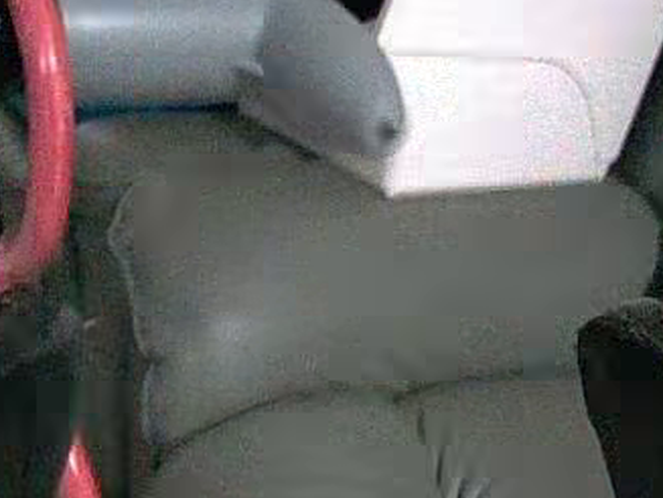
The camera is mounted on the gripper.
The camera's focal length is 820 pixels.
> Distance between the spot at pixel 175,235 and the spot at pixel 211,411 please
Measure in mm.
150 millimetres
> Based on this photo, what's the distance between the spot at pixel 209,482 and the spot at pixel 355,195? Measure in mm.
283 millimetres
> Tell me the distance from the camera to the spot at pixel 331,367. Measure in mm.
675 millimetres
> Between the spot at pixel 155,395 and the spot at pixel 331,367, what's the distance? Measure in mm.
147 millimetres
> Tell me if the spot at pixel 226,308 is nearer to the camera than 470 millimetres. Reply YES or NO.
NO
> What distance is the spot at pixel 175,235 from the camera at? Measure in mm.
679 millimetres
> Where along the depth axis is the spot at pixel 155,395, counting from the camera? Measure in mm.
656 millimetres
